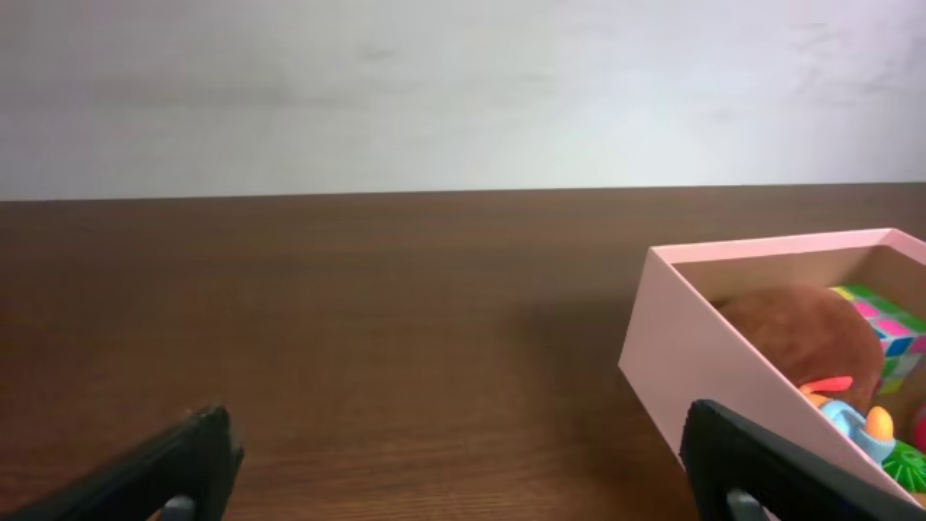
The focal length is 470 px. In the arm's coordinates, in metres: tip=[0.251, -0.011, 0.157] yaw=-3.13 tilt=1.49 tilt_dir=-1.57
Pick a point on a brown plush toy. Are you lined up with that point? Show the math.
Brown plush toy: at (805, 327)
Spot straight below the gripper: below the picture
Gap right in the picture ≈ 0.207 m
Gap up in the picture ≈ 0.153 m
Picture right, in the arm's axes = (cos(yaw), sin(yaw)) = (cos(-3.13), sin(-3.13)) = (-1.000, -0.012)
Picture up, in the arm's axes = (-sin(yaw), cos(yaw)) = (0.012, -1.000)
Move = gap right * picture right + gap up * picture up = 0.207 * (-1.000, -0.012) + 0.153 * (0.012, -1.000) = (-0.205, -0.155) m
Target = tip + move = (0.251, -0.011) + (-0.205, -0.155) = (0.046, -0.166) m
Length of the move = sqrt((-0.205)^2 + (-0.155)^2) = 0.257 m
Lined up (within 0.02 m)? 0.257 >= 0.02, so no
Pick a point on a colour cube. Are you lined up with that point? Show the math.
Colour cube: at (899, 326)
Spot straight below the gripper: below the picture
Gap right in the picture ≈ 0.286 m
Gap up in the picture ≈ 0.173 m
Picture right, in the arm's axes = (cos(yaw), sin(yaw)) = (cos(-3.13), sin(-3.13)) = (-1.000, -0.012)
Picture up, in the arm's axes = (-sin(yaw), cos(yaw)) = (0.012, -1.000)
Move = gap right * picture right + gap up * picture up = 0.286 * (-1.000, -0.012) + 0.173 * (0.012, -1.000) = (-0.284, -0.176) m
Target = tip + move = (0.251, -0.011) + (-0.284, -0.176) = (-0.033, -0.187) m
Length of the move = sqrt((-0.284)^2 + (-0.176)^2) = 0.334 m
Lined up (within 0.02 m)? 0.334 >= 0.02, so no
